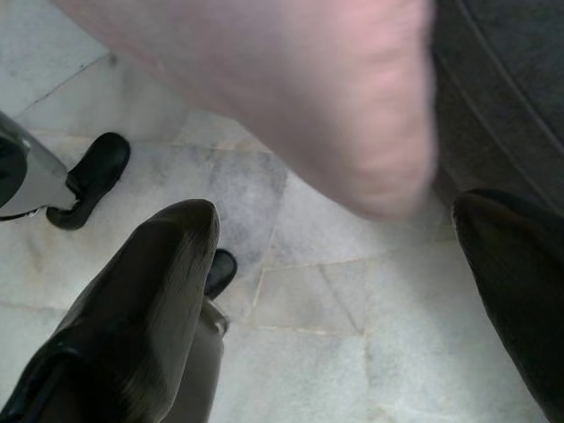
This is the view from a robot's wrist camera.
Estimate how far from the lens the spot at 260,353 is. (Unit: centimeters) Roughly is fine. 64cm
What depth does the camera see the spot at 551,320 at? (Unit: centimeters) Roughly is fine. 6cm
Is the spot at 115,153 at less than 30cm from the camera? No
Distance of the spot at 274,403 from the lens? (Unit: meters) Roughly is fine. 0.65m
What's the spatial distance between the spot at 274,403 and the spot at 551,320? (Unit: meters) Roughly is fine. 0.67m
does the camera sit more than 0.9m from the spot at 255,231 No
